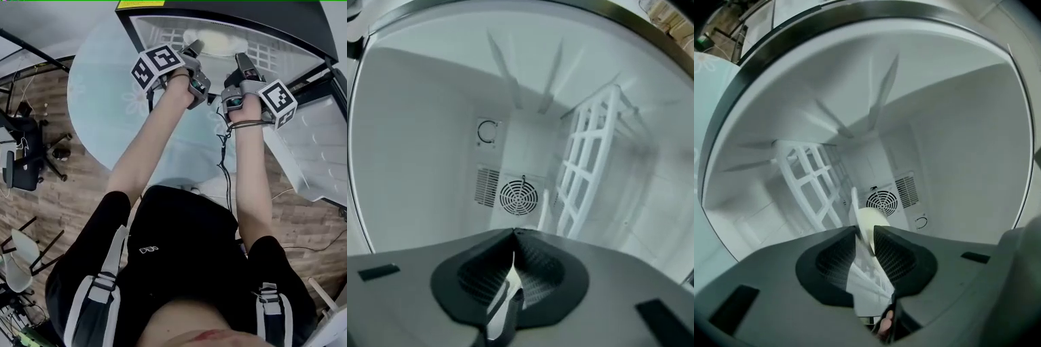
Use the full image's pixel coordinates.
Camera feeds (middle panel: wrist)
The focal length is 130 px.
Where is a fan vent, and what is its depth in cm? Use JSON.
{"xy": [518, 197], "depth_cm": 26.4}
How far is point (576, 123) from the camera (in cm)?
14.0
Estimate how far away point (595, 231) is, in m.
0.262
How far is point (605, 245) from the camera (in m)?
0.242
